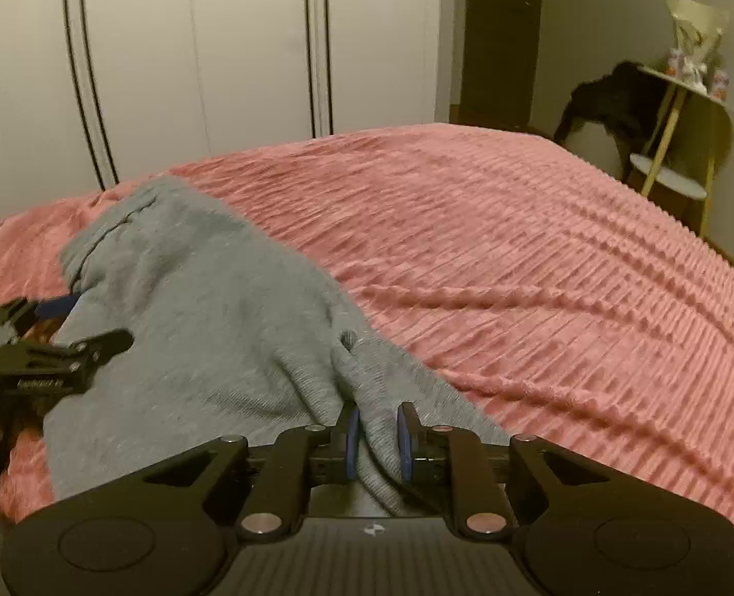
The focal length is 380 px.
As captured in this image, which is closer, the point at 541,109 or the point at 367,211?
the point at 367,211

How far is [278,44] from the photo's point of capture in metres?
1.007

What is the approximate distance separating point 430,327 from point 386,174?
23.7cm

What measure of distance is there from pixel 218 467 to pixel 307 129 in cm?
132.8

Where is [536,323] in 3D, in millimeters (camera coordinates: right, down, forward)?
(112, 16, 234)

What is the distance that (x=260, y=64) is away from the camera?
3.390 feet

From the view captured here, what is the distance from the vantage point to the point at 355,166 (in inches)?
16.97

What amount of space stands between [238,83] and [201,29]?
0.234 meters

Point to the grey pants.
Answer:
(206, 335)

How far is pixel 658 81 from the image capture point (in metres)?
1.067

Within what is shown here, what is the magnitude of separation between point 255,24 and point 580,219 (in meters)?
1.136

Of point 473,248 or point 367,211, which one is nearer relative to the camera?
point 473,248

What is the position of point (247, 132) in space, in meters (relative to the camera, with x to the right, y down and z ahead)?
(-0.404, -0.562, 1.162)

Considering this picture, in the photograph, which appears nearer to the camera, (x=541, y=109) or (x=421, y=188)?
(x=421, y=188)

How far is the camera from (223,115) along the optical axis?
1096 millimetres

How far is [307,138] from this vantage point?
1250 millimetres

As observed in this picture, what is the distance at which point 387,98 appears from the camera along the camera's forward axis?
49.44 inches

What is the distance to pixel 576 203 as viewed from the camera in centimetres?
36.4

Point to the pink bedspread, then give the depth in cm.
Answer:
(548, 283), 26.8 cm
